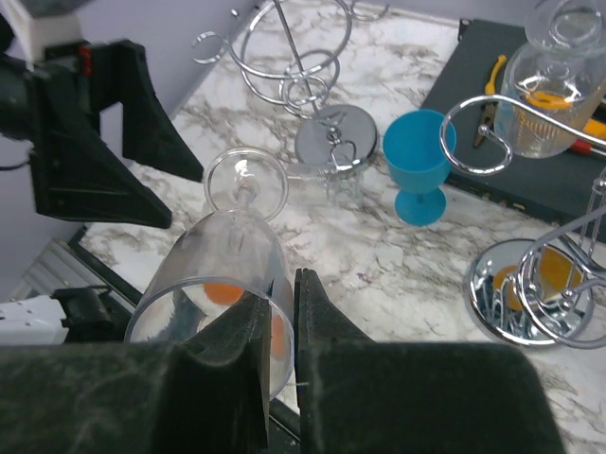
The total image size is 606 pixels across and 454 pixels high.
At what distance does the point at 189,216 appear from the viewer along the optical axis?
67.6 centimetres

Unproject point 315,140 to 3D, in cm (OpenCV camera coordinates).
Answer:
(1.7, -15.4, 64.0)

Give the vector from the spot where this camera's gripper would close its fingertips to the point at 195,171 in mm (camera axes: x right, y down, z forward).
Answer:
(-96, -73, 194)

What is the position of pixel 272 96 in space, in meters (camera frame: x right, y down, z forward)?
(-0.067, -0.263, 0.734)

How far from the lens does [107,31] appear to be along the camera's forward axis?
2.149 feet

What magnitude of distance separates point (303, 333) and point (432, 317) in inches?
18.21

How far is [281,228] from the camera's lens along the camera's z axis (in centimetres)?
61.6

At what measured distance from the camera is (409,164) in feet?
1.615

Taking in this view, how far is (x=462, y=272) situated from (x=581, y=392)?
7.39 inches

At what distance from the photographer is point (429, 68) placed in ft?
2.165

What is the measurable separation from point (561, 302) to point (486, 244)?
11.6 cm

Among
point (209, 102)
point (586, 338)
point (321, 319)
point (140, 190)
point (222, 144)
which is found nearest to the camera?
point (321, 319)

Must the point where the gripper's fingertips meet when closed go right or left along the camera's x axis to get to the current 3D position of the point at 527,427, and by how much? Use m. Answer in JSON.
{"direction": "right", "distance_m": 0.023}

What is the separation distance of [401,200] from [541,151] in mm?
274

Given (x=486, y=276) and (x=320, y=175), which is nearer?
(x=486, y=276)

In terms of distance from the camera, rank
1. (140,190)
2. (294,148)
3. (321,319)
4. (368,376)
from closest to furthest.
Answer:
(368,376)
(321,319)
(140,190)
(294,148)

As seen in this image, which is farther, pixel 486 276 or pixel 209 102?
pixel 209 102

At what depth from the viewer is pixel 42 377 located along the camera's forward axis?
3.2 cm

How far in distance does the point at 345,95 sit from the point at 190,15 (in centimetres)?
38.3

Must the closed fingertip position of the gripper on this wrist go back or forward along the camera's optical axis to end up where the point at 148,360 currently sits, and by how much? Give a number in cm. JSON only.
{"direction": "back", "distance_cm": 11.4}

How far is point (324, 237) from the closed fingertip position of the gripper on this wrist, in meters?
0.442

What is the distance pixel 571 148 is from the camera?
485 millimetres

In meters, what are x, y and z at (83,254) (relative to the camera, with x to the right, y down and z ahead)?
(-0.429, 0.049, 0.711)

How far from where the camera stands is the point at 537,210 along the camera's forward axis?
1.621 feet

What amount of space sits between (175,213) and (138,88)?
405 mm

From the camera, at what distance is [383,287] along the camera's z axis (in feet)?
1.758

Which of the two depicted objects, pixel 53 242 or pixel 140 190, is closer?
pixel 140 190
